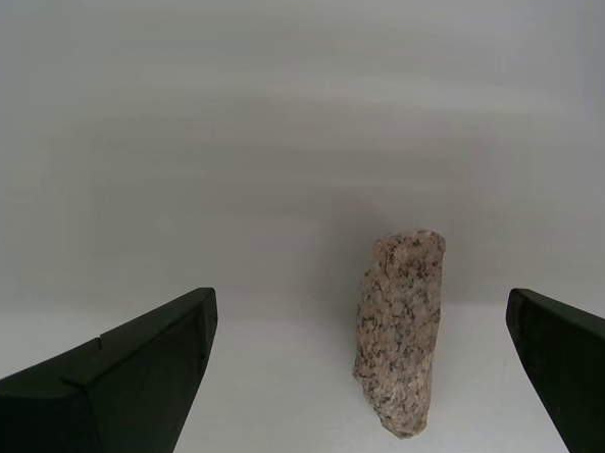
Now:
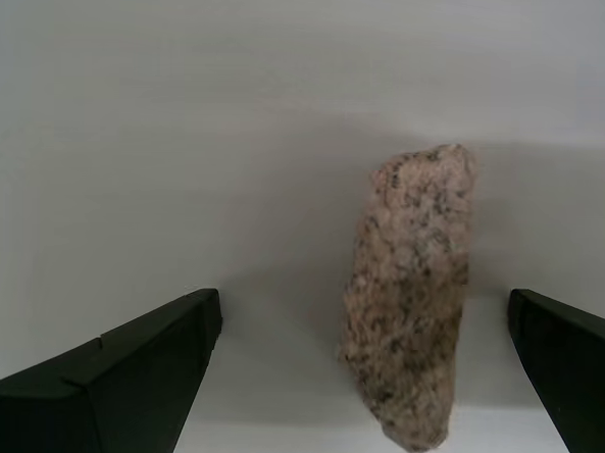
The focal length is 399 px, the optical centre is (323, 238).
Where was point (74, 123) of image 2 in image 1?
[139, 193]
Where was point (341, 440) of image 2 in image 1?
[349, 430]
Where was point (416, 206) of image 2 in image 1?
[405, 276]
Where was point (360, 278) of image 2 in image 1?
[369, 322]
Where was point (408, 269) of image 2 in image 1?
[400, 317]
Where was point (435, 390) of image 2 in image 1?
[418, 394]
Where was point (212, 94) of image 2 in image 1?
[248, 171]
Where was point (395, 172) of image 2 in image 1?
[391, 252]
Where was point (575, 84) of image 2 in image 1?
[518, 166]
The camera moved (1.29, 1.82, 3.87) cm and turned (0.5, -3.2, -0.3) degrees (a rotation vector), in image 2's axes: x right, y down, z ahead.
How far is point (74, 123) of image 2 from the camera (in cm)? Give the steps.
Match in image 1: (139, 193)
Lens distortion: small
With the camera's turn undone = (139, 193) rotated by (-0.5, 3.2, 0.3) degrees = (166, 197)
Parallax in x = 166 - 74 = 92 px
Pixels from centre = 166 - 323 = -157 px
Depth = (focal length × move right - pixels from centre × move ahead) / parallax = (399 × 1.29 - (-157) × 3.87) / 92 = (514.71 - (-607.59)) / 92 = 1122.3 / 92 = 12.2 cm
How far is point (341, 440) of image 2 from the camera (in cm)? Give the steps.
Match in image 1: (349, 430)
Lens distortion: small
With the camera's turn undone = (349, 430) rotated by (-0.5, 3.2, 0.3) degrees = (371, 436)
Parallax in x = 371 - 341 = 30 px
Pixels from centre = 371 - 323 = 48 px
Depth = (focal length × move right - pixels from centre × move ahead) / parallax = (399 × 1.29 - 48 × 3.87) / 30 = (514.71 - 185.76) / 30 = 328.95 / 30 = 11.0 cm
